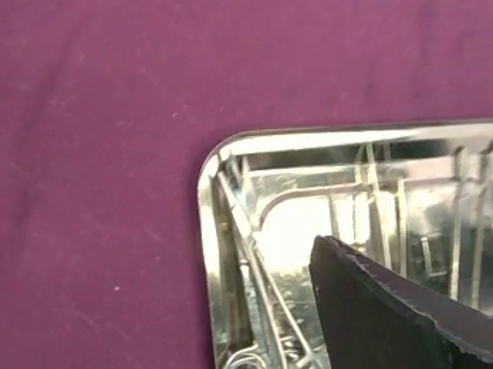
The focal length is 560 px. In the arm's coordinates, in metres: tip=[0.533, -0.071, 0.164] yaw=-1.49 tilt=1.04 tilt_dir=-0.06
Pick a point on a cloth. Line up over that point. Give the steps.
Cloth: pixel (100, 13)
Where the gripper would land: (90, 249)
Error right in the image ≈ 0.002 m
Error up in the image ≈ 0.131 m
Image right, in the arm's axes = (cos(yaw), sin(yaw)) = (cos(-1.49), sin(-1.49)) = (0.081, -0.997)
Image up, in the arm's axes = (-sin(yaw), cos(yaw)) = (0.997, 0.081)
Move = error right * image right + error up * image up = 0.002 * (0.081, -0.997) + 0.131 * (0.997, 0.081) = (0.131, 0.009) m
Goal = tip + move = (0.533, -0.071) + (0.131, 0.009) = (0.664, -0.062) m
Length of the move = sqrt(0.131^2 + 0.009^2) = 0.131 m
Lined up before moving (within 0.02 m)? 0.131 >= 0.02, so no
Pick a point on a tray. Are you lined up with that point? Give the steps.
Tray: pixel (421, 197)
Where the gripper would land: (90, 249)
Error right in the image ≈ 0.206 m
Error up in the image ≈ 0.032 m
Image right, in the arm's axes = (cos(yaw), sin(yaw)) = (cos(-1.49), sin(-1.49)) = (0.081, -0.997)
Image up, in the arm's axes = (-sin(yaw), cos(yaw)) = (0.997, 0.081)
Move = error right * image right + error up * image up = 0.206 * (0.081, -0.997) + 0.032 * (0.997, 0.081) = (0.049, -0.203) m
Goal = tip + move = (0.533, -0.071) + (0.049, -0.203) = (0.582, -0.274) m
Length of the move = sqrt(0.049^2 + (-0.203)^2) = 0.209 m
Lined up (within 0.02 m)? 0.209 >= 0.02, so no
